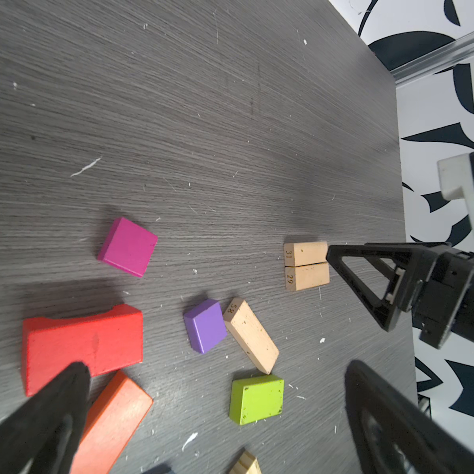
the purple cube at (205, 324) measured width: 3.2 cm.
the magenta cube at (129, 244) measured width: 3.2 cm.
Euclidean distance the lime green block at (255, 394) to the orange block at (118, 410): 13.2 cm.
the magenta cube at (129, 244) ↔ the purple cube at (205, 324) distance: 8.9 cm.
